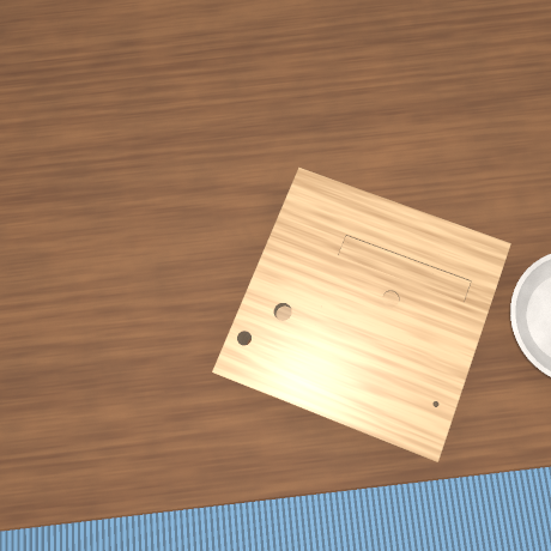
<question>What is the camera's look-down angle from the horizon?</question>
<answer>about 76 deg</answer>
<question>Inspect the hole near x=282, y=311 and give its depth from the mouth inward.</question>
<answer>about 0.02 metres</answer>
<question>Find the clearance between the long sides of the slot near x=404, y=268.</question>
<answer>about 0.02 metres</answer>
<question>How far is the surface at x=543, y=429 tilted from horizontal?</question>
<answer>about 0 deg</answer>
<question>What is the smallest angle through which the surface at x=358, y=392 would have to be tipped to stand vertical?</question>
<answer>about 90 deg</answer>
